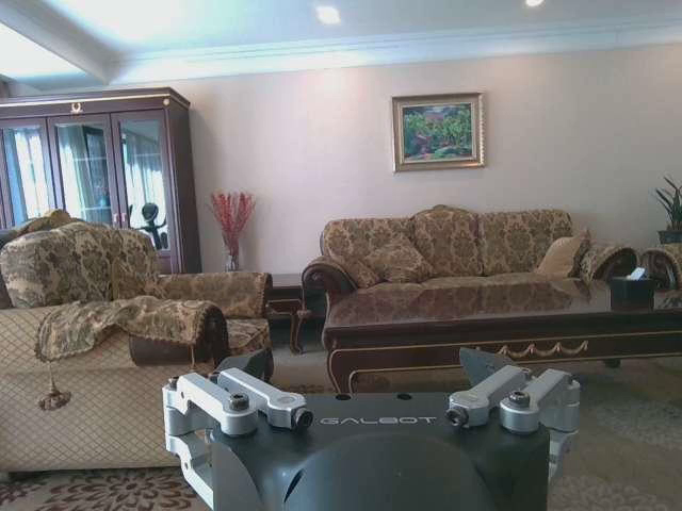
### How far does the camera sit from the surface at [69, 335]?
138.4 centimetres

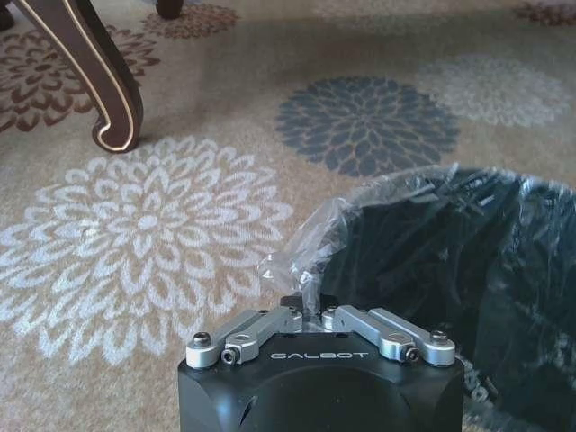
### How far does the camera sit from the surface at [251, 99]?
80.1 centimetres

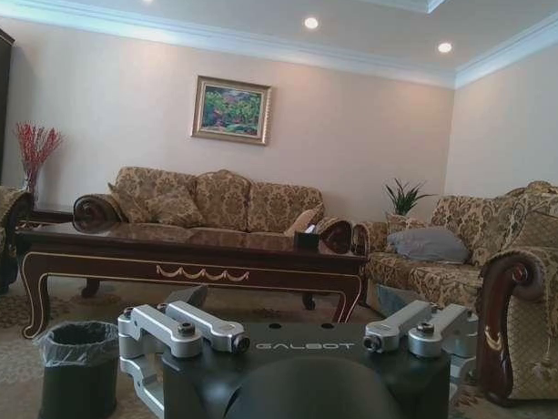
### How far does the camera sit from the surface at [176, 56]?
368.7 centimetres

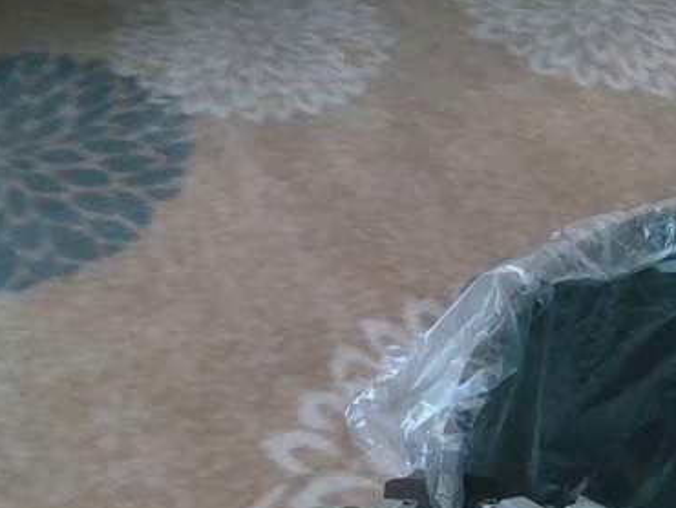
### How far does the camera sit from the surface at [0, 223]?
70.2 centimetres

